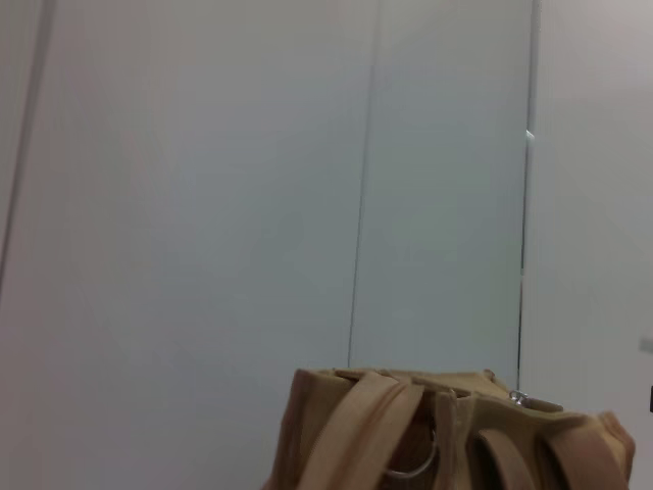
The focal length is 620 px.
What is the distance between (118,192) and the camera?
50.2 centimetres

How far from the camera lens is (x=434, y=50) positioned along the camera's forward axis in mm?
792

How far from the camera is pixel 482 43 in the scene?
86.9 centimetres

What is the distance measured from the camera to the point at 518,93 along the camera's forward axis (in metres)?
0.94

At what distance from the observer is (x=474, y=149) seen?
33.68 inches

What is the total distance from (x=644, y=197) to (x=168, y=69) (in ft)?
2.10

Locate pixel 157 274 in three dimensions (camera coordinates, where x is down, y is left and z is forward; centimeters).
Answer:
(2.2, 13.6, 52.4)

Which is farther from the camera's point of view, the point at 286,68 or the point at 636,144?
the point at 636,144

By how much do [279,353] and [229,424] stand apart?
0.270 feet

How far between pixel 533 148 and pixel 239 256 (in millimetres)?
575

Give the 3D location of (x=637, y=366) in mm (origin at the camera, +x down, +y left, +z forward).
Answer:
(155, -410, 812)

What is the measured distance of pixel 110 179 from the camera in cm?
49.7

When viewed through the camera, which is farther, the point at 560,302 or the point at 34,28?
the point at 560,302

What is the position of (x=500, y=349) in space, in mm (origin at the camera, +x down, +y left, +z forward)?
(147, -260, 901)

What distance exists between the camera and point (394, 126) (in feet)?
2.42

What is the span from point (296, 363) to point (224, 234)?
15.6 centimetres

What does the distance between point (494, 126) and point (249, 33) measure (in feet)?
1.43

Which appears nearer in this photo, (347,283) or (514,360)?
(347,283)

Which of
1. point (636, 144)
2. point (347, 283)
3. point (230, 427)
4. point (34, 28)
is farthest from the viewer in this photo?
point (636, 144)

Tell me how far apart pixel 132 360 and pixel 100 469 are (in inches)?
3.34

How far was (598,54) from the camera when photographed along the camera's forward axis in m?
0.89

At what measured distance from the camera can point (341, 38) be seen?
2.216 ft

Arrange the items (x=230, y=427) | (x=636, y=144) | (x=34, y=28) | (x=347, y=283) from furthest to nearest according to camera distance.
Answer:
1. (x=636, y=144)
2. (x=347, y=283)
3. (x=230, y=427)
4. (x=34, y=28)
